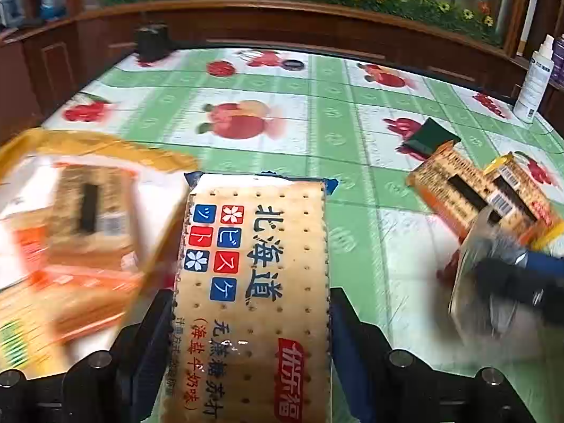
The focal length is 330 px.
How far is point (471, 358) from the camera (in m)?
0.16
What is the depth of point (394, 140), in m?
0.34
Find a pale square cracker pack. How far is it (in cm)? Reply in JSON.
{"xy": [246, 386], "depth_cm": 9.3}
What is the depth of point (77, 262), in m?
0.17
